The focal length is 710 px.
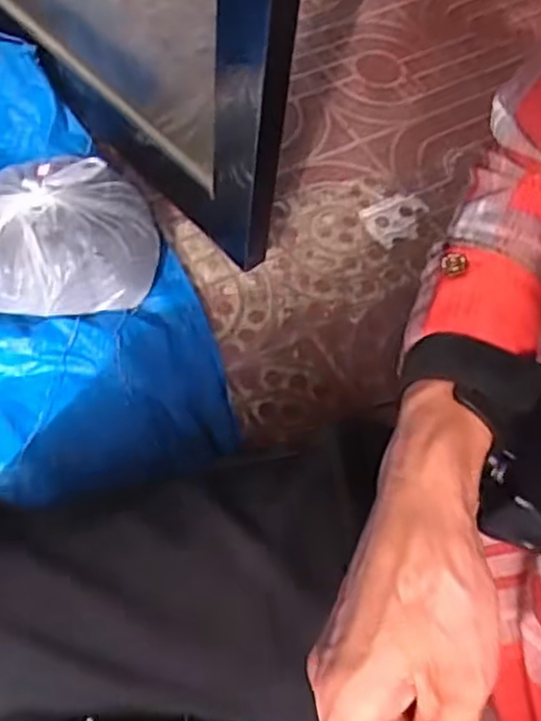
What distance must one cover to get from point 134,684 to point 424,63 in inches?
44.77

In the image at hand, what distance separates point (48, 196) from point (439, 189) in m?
0.573

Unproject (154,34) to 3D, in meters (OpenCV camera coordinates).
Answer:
(-0.199, -0.559, 1.171)

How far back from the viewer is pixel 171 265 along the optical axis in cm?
91.6

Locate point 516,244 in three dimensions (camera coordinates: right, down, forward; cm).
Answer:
(11.2, -5.3, 32.5)

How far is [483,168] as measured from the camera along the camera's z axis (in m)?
0.346

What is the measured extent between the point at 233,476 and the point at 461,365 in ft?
0.645

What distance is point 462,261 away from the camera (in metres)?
0.320

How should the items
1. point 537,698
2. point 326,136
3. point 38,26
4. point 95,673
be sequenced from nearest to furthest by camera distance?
1. point 537,698
2. point 95,673
3. point 38,26
4. point 326,136

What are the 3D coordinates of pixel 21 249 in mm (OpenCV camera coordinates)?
(-286, -128, 802)

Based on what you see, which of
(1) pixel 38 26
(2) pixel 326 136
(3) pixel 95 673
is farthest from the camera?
(2) pixel 326 136

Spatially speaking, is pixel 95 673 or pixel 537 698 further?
pixel 95 673

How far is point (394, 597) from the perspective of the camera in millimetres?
256

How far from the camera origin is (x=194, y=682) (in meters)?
0.412

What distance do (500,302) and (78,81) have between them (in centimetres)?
80.2

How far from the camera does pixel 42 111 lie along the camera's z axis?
3.114 ft

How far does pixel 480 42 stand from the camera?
4.212 ft

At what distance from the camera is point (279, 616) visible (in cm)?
39.7

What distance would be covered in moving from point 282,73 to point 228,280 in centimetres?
33.0

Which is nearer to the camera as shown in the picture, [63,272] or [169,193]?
[63,272]

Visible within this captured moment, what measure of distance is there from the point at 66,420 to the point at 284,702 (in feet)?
1.540

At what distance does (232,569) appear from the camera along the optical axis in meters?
0.409

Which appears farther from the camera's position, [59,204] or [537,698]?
[59,204]
